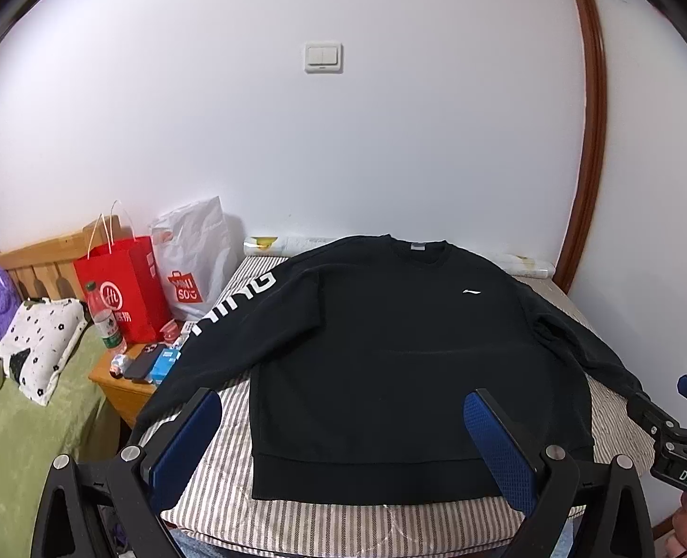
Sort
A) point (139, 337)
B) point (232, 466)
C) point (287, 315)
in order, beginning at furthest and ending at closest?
1. point (139, 337)
2. point (287, 315)
3. point (232, 466)

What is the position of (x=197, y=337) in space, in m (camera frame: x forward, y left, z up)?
(0.443, 0.250, -0.096)

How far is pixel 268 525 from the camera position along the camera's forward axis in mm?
202

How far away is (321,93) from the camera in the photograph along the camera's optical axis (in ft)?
1.934

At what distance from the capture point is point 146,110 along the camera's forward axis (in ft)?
1.873

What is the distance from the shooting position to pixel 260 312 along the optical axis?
49.1 cm

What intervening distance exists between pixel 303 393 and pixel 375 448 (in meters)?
0.120

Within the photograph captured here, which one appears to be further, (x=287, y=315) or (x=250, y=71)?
(x=250, y=71)

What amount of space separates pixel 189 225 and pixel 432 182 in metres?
0.608

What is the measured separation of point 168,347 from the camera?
0.642m

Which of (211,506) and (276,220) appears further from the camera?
(276,220)

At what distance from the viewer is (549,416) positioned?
0.978 ft

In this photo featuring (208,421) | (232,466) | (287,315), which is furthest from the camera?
(287,315)

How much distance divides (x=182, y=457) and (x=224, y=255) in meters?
0.699

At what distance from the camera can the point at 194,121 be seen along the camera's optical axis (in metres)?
0.606

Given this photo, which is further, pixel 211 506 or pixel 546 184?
pixel 546 184

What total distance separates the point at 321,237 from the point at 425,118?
41.0cm

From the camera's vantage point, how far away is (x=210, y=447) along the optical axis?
27.7 cm

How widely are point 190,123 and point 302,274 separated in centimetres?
52.0

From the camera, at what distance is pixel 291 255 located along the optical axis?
71.9 centimetres

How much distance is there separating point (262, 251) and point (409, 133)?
47.1 cm

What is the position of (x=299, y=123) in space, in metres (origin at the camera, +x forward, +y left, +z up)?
(0.624, 0.106, 0.380)

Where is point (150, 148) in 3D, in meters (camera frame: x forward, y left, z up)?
(0.628, 0.544, 0.386)
